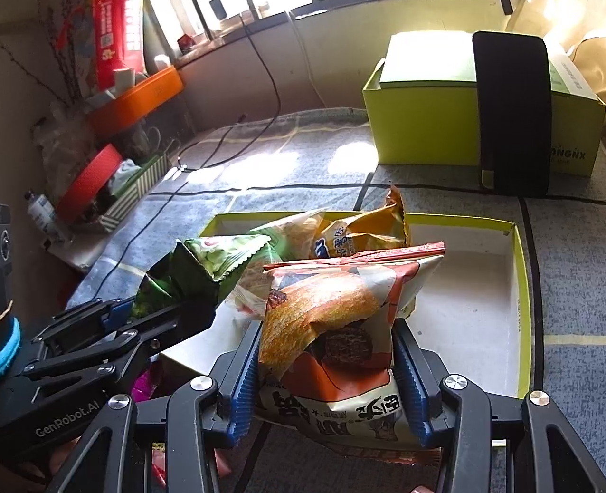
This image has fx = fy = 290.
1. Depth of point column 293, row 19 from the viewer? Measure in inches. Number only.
17.6
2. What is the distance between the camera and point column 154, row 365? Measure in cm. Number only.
20.2
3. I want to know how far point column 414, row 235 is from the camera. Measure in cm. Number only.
21.4
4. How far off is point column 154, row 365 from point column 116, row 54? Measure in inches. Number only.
27.0
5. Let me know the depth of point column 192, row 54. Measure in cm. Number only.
59.1
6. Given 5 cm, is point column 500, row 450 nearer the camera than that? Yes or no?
No
